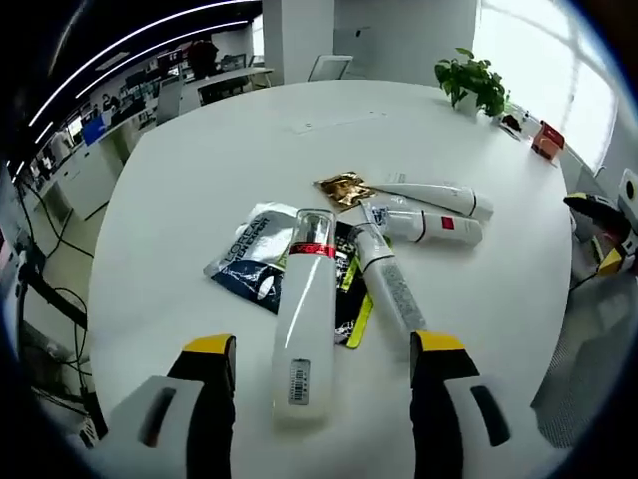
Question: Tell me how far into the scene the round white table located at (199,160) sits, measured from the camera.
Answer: 34.6 centimeters

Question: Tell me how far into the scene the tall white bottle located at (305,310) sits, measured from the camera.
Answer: 13.5 centimeters

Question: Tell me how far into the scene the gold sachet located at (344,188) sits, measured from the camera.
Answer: 27.3 centimeters

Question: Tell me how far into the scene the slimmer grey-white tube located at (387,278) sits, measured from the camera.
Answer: 16.0 centimeters

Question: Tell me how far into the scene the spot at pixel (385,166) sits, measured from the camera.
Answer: 31.4 centimeters

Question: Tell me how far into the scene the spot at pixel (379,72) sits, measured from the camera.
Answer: 225.5 centimeters

